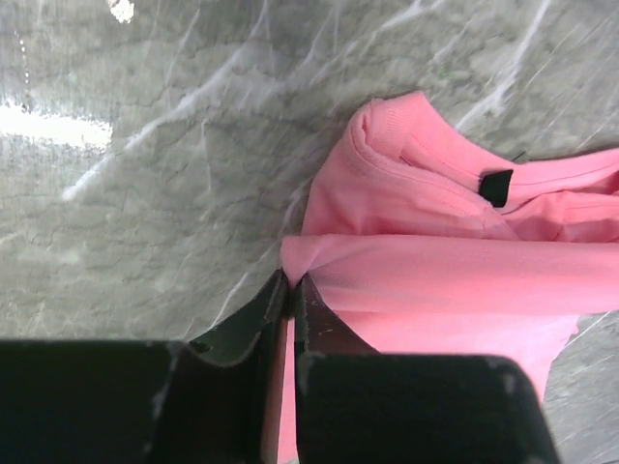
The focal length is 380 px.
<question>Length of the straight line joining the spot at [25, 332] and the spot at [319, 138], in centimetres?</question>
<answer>Roughly 14.8 centimetres in a straight line.</answer>
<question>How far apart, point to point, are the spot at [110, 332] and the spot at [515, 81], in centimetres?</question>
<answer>Just about 21.0 centimetres.</answer>
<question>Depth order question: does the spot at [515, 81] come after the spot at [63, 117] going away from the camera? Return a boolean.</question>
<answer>True</answer>
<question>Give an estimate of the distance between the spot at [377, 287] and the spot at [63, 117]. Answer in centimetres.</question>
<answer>About 13.0 centimetres, straight-line.</answer>
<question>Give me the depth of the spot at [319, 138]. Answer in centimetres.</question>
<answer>I'd estimate 14.9 centimetres.</answer>
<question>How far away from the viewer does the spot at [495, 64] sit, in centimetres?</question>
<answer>That's 15.3 centimetres.</answer>
